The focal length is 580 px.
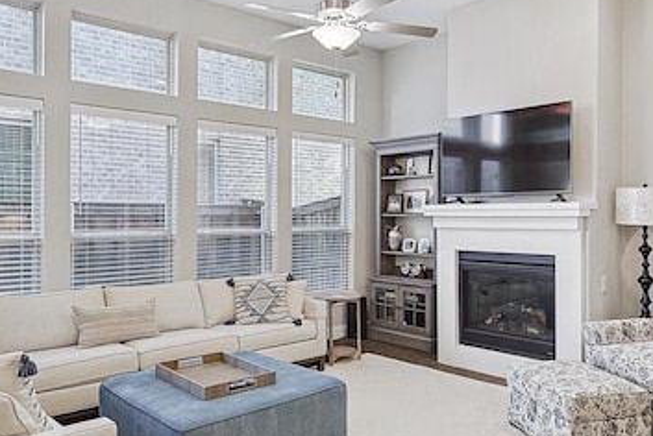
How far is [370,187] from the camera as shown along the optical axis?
6.75 m

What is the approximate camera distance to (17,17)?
452 cm

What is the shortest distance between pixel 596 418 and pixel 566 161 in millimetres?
2136

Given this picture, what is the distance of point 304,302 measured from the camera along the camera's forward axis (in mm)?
5255

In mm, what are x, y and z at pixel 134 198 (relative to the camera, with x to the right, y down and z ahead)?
(-1635, -167, 5017)

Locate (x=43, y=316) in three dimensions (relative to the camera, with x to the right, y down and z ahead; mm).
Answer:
(-1976, 694, 4139)

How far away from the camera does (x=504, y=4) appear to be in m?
5.14

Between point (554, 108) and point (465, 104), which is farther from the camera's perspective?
point (465, 104)

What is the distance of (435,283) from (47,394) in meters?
3.52

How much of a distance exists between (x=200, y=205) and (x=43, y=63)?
5.62ft

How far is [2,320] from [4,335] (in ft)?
0.33

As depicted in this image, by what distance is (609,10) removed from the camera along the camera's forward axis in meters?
4.66

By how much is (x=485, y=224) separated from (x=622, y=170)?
1244mm

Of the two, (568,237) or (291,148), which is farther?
(291,148)

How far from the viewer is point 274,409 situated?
302 centimetres

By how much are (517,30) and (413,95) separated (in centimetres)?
168

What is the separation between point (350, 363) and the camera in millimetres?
5438

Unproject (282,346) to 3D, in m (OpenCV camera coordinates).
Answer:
(-0.36, 1.07, 4.82)

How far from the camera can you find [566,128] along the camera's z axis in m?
4.52

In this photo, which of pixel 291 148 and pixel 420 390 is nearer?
pixel 420 390

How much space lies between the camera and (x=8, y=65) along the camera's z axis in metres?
4.42
